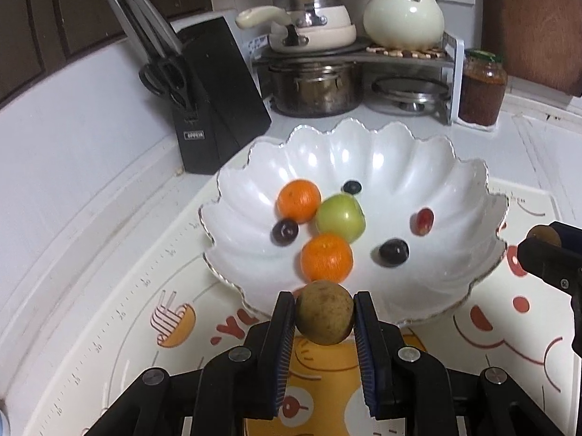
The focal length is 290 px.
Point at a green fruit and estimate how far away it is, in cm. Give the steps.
Pixel: (338, 215)
Endpoints: (318, 208), (365, 223)
Size in the image = sqrt((365 - 318)^2 + (223 - 208)^2) = 49 px
True size ≈ 4.6 cm
Depth = focal length * true size / size in the image = 290 * 4.6 / 49 = 27.2 cm
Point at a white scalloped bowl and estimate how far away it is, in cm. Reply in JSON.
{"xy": [403, 173], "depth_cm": 34.7}
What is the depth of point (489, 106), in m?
0.452
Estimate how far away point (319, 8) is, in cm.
41.6
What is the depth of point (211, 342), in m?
0.231
